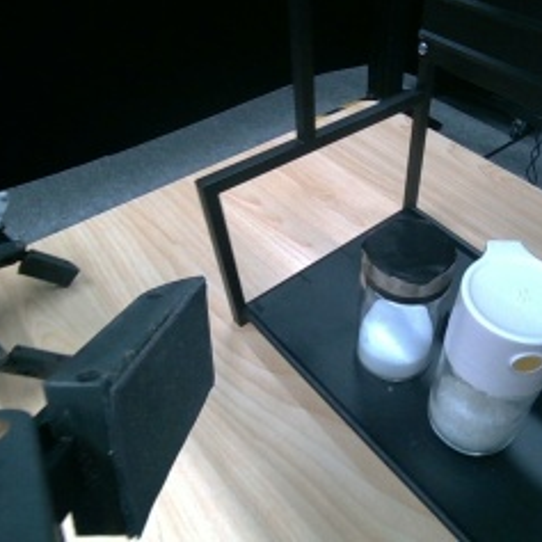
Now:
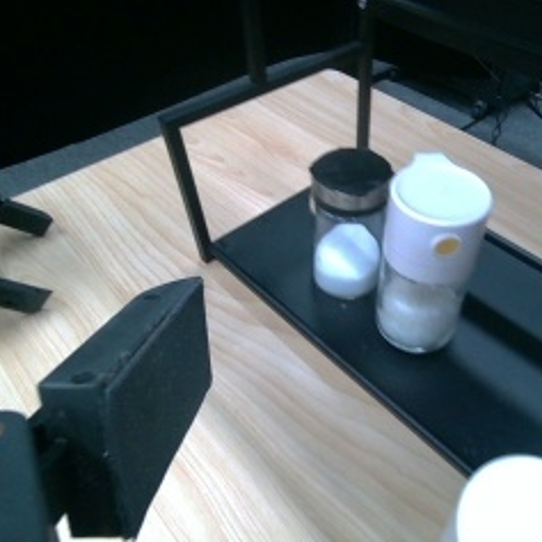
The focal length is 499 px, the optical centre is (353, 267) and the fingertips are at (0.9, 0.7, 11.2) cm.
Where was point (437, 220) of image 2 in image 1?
[520, 337]
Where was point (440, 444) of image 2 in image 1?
out of view
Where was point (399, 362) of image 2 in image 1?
[452, 463]
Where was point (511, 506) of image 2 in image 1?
out of view
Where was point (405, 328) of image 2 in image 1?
[464, 431]
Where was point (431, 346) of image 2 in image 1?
[490, 450]
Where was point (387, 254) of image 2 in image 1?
[449, 354]
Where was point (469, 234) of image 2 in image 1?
out of view
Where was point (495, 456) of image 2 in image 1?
out of view
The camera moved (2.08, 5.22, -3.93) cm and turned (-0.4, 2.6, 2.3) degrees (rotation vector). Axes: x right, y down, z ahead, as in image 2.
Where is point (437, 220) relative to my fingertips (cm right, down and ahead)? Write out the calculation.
In image 1: (520, 337)
Lens distortion: small
Corrected for the turn = (520, 337) rotated by (0.4, -2.6, -2.3) degrees = (498, 326)
Parallax in y = 326 - 220 = 106 px
Pixels from centre = 326 - 267 = 59 px
Depth = (focal length · move down - pixels from centre · move ahead) / parallax = (499 · 5.22 - 59 · (-3.93)) / 106 = (2604.78 - (-231.87)) / 106 = 2836.65 / 106 = 26.8 cm
Right of the camera = (x - centre x) · depth / focal length = (437 - 353) · 26.8 / 499 = 4.5 cm
Down from the camera = (y - centre y) · depth / focal length = (220 - 267) · 26.8 / 499 = -2.5 cm
Offset = (right, down, depth) - fingertips = (4.5, -2.5, 26.8) - (0.9, 0.7, 11.2) = (3.6, -3.2, 15.6) cm
Would closing now pinch that exact spot? no
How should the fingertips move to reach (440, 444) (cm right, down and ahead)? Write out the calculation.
In image 1: out of view, so can't triangulate
Depth by eye ≈ 31.5 cm
Right of the camera = (x - centre x) · depth / focal length = (440 - 353) · 31.5 / 499 = 5.5 cm
Down from the camera = (y - centre y) · depth / focal length = (444 - 267) · 31.5 / 499 = 11.2 cm
Offset = (right, down, depth) - fingertips = (5.5, 11.2, 31.5) - (0.9, 0.7, 11.2) = (4.6, 10.5, 20.3) cm
Would closing now pinch that exact spot? no
